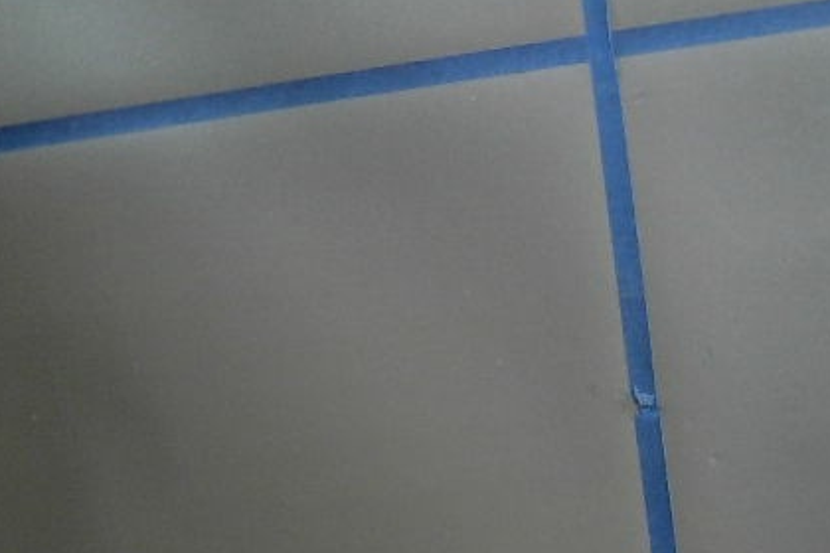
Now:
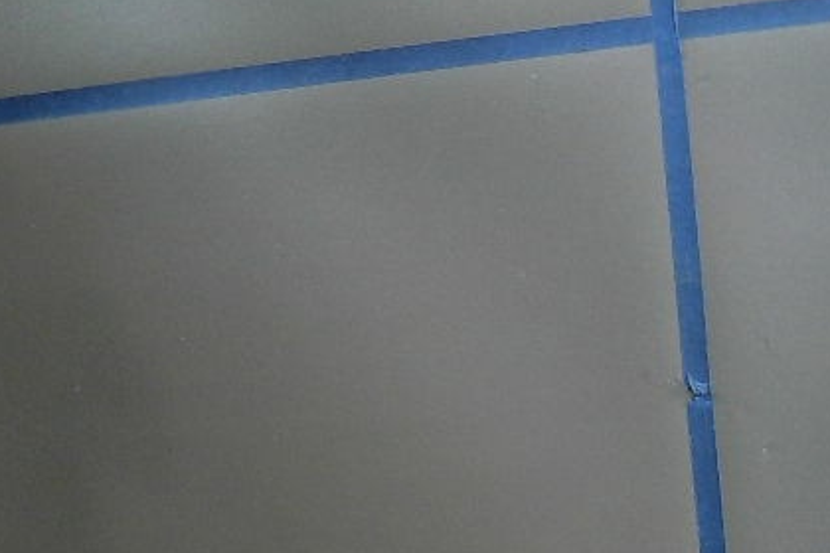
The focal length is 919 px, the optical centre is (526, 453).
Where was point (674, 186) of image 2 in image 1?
[615, 202]
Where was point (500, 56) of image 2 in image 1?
[439, 79]
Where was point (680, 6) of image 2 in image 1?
[614, 25]
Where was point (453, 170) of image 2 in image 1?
[397, 193]
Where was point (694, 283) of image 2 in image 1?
[637, 297]
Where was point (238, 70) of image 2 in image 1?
[182, 101]
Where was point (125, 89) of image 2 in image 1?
[73, 123]
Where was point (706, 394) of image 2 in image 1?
[653, 405]
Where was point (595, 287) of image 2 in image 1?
[540, 304]
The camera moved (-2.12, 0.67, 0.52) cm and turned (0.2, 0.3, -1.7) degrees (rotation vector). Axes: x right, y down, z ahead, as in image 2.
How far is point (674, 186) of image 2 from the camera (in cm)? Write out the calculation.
Same point in image 1: (615, 202)
Lens distortion: small
With the camera's turn undone = (615, 202) rotated by (-0.2, -0.3, 1.7) degrees = (617, 208)
Parallax in x = 617 − 674 = -57 px
Pixels from centre = 617 − 526 = 91 px
Depth = (focal length × move right − pixels from centre × move ahead) / parallax = (919 × (-2.12) − 91 × 0.52) / (-57) = (-1948.28 − 47.32) / (-57) = -1995.6 / (-57) = 35.0 cm
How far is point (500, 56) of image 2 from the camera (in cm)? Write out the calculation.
Same point in image 1: (439, 79)
Lens distortion: small
With the camera's turn undone = (439, 79) rotated by (-0.2, -0.3, 1.7) degrees = (445, 80)
Parallax in x = 445 − 500 = -55 px
Pixels from centre = 445 − 526 = -81 px
Depth = (focal length × move right − pixels from centre × move ahead) / parallax = (919 × (-2.12) − (-81) × 0.52) / (-55) = (-1948.28 − (-42.12)) / (-55) = -1906.16 / (-55) = 34.7 cm
